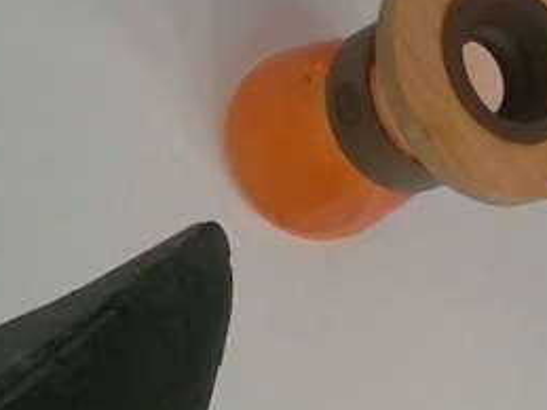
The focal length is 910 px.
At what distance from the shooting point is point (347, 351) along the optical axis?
0.426 m

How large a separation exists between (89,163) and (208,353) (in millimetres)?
255

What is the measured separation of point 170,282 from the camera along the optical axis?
12.9 centimetres

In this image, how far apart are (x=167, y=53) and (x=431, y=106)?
0.156 meters

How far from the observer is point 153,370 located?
0.403ft

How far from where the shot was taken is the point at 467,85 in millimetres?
298

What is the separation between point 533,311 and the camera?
479 millimetres

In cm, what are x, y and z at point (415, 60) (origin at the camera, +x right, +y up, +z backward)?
(4.6, 4.7, -29.1)

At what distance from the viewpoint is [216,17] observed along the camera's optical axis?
0.424 meters

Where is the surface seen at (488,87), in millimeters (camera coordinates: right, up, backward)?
(82, 45, -341)

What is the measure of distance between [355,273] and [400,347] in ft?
0.138

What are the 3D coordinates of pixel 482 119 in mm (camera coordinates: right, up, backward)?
(70, 28, -298)

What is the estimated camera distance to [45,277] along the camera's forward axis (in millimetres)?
374

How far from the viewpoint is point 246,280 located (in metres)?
0.409

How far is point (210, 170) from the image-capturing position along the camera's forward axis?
410 mm

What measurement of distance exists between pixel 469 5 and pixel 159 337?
0.706 ft
